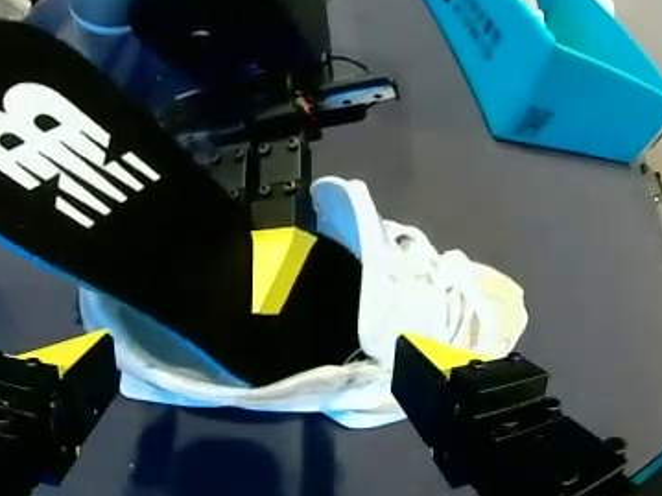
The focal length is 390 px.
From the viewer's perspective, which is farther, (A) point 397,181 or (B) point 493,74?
(B) point 493,74

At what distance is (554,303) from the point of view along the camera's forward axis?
331 mm

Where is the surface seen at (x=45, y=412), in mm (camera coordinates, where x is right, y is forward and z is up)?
(-57, 61, -38)

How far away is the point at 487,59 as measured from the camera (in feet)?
1.328

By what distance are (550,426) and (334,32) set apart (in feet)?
1.616

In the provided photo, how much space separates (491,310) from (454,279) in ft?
0.138

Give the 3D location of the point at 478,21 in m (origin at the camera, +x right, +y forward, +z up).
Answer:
(0.202, 0.409, 0.275)

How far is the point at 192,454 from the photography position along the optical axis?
0.218 m

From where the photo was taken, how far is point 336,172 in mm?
342

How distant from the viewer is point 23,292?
0.230m

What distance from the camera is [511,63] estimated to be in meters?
0.362

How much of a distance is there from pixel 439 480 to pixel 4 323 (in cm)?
34.6

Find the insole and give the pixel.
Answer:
(104, 205)

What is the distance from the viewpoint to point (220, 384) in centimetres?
16.5

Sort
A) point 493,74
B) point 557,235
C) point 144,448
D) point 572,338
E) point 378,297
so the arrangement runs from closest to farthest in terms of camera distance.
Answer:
1. point 378,297
2. point 144,448
3. point 572,338
4. point 557,235
5. point 493,74

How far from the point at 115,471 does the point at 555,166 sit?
20.87 inches

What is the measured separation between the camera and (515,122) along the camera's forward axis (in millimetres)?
389

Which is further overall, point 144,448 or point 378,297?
point 144,448
